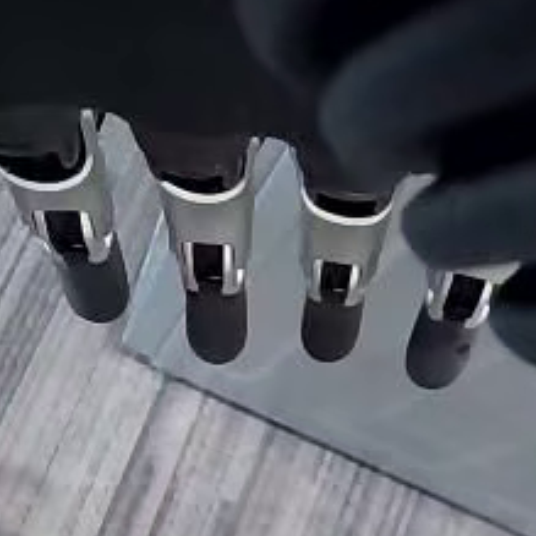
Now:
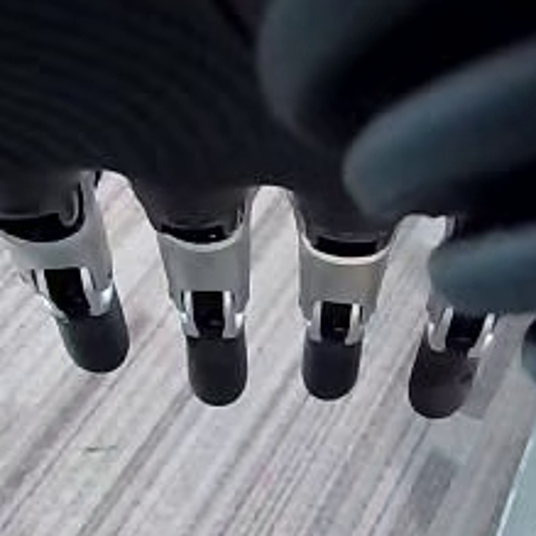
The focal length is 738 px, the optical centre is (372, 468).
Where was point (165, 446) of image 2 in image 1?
out of view
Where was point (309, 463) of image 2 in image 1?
out of view
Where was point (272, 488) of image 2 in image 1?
out of view
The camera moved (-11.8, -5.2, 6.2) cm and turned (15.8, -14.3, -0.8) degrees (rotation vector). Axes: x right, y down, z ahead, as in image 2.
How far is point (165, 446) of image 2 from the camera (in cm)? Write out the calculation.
In image 1: out of view, so can't triangulate
Depth: about 60.7 cm
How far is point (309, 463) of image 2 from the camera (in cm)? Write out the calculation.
In image 1: out of view, so can't triangulate
Depth: about 62.1 cm
